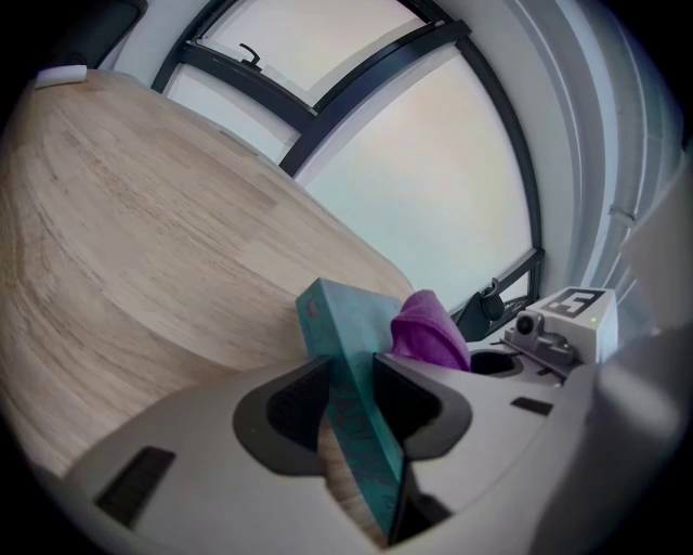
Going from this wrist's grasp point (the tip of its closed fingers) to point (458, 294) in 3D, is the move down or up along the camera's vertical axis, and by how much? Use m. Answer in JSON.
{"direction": "down", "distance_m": 0.085}

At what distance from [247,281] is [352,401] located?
0.12m

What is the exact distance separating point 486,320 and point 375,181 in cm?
102.4

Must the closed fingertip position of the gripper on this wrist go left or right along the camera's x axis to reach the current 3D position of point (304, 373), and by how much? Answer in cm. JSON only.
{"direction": "left", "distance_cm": 2.9}

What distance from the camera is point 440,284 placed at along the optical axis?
1131mm

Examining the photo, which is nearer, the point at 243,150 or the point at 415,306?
the point at 415,306

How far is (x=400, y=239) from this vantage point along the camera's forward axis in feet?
2.92

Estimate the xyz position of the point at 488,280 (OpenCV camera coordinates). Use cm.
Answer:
(121.2, 2.0, 114.8)

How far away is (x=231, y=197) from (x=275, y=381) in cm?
20.1

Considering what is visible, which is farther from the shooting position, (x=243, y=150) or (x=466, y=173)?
(x=466, y=173)

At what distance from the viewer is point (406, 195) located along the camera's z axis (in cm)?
74.1

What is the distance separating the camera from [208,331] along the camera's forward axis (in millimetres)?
77

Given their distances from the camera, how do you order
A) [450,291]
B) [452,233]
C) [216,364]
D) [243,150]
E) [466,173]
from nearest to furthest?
[216,364] → [243,150] → [466,173] → [452,233] → [450,291]

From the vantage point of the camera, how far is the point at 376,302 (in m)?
0.16

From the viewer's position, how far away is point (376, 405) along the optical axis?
97 mm

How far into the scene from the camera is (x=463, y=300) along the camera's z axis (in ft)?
4.19

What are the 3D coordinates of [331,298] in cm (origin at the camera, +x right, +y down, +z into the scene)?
(-1.2, 1.7, 13.0)

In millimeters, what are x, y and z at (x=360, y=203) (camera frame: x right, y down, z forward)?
(62, -367, 761)

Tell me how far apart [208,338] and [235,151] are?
1.165 ft

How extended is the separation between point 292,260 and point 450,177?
91.9cm

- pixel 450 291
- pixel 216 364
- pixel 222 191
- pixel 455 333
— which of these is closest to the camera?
pixel 216 364

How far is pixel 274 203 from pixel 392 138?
2.248ft

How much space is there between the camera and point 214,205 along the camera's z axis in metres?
0.13

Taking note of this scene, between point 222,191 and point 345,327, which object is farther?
point 222,191

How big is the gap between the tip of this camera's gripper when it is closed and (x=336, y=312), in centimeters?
3.3

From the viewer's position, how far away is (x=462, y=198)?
745mm

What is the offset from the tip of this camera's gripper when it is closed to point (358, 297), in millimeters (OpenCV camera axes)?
(2, -36, 34)
